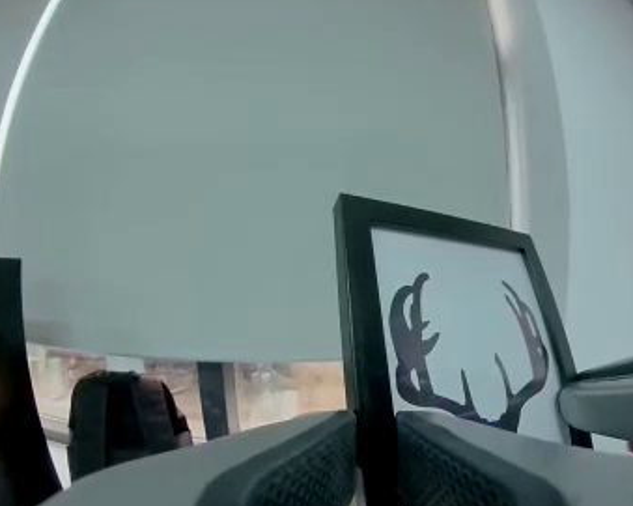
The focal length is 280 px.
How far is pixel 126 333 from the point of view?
26.69 inches

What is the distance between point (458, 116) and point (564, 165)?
0.352 metres

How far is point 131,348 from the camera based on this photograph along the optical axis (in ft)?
2.220

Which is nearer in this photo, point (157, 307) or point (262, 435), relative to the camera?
point (262, 435)

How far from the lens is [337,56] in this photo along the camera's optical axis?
2.458 feet

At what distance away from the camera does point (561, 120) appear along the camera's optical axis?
581 millimetres

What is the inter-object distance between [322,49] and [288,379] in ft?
3.674

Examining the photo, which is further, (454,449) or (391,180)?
(391,180)

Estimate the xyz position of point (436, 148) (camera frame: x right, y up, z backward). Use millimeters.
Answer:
(339, 313, -751)

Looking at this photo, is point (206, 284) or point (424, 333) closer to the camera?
point (424, 333)

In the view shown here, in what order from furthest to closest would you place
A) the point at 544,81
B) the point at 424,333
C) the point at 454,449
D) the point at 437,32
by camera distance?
the point at 437,32 → the point at 544,81 → the point at 424,333 → the point at 454,449

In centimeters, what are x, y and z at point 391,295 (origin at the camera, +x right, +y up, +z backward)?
(3.5, -2.0, -12.6)

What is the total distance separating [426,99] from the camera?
0.759m

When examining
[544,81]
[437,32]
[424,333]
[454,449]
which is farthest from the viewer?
[437,32]

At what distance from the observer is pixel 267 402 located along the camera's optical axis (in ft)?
3.257

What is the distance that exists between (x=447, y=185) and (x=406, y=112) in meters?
0.246

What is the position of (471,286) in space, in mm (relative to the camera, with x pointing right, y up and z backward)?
(83, -18, -135)

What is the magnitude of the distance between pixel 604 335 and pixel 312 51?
44.13 inches

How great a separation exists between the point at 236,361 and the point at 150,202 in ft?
1.512

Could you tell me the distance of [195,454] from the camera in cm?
7.0

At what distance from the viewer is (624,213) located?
464 mm

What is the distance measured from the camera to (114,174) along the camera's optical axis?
69.8cm

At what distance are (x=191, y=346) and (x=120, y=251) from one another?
1.011ft
